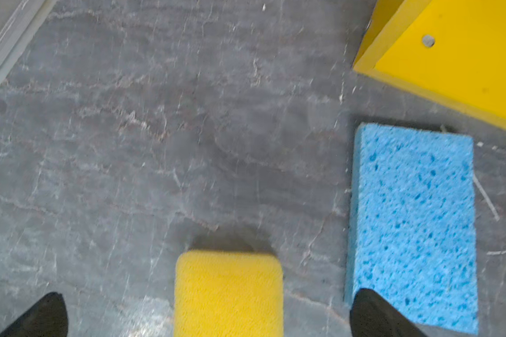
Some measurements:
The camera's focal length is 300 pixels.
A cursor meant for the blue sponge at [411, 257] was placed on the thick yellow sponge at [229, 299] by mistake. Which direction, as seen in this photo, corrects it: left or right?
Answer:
Right
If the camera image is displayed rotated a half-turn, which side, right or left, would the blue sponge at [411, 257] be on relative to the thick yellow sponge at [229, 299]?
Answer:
Left
